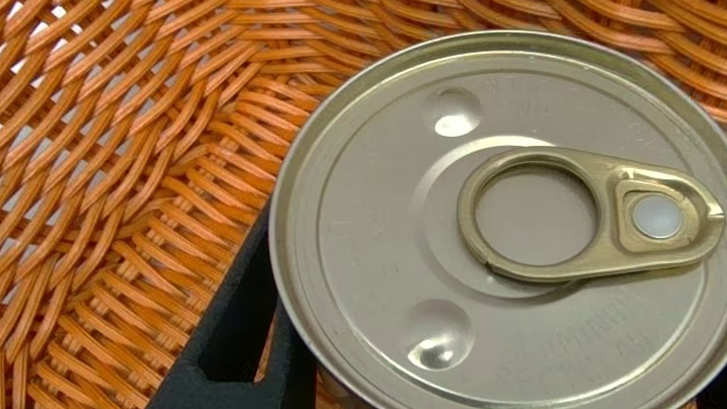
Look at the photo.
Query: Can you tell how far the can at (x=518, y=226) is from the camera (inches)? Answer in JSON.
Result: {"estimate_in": 3.6}
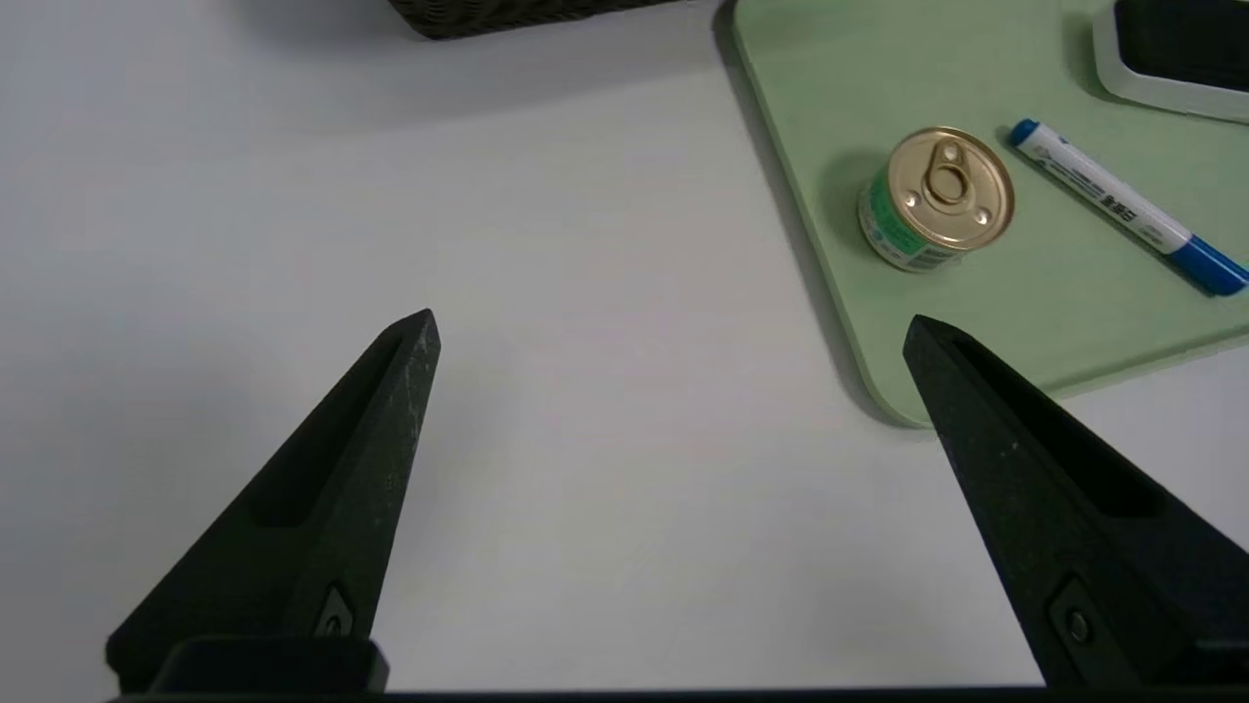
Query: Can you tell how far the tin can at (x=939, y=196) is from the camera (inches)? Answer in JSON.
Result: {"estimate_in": 11.8}
